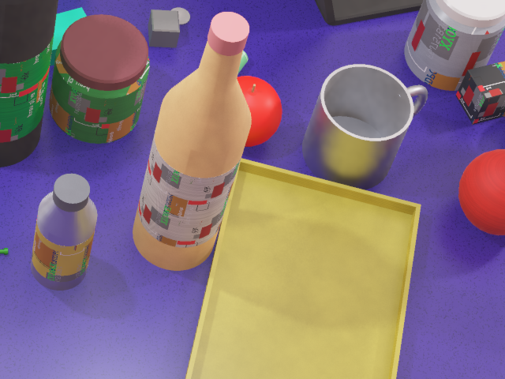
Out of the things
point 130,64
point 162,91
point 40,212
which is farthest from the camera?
point 162,91

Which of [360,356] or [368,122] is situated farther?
[368,122]

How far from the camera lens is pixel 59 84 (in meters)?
1.482

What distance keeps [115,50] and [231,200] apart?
17.4 centimetres

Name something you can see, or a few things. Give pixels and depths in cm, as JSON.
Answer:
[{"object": "bottle", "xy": [195, 154], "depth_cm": 132.0}]

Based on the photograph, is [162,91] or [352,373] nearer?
[352,373]

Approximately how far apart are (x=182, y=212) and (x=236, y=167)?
0.211 ft

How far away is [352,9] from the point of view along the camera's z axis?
166.9cm

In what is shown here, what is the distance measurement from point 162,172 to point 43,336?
18.2 centimetres

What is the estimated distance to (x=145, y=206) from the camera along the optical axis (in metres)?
1.420

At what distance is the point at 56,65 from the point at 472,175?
0.399 metres

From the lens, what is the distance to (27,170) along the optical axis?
1.499 meters

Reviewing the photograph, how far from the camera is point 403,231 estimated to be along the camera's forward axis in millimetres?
1536

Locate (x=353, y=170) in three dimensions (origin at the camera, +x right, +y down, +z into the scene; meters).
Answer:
(0.095, -0.018, 1.525)

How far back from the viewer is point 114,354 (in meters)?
1.409

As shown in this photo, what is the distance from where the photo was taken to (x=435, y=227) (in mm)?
1549

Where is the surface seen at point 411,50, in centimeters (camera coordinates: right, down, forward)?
(16.0, -14.0, 163.5)

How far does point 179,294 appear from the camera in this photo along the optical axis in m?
1.456
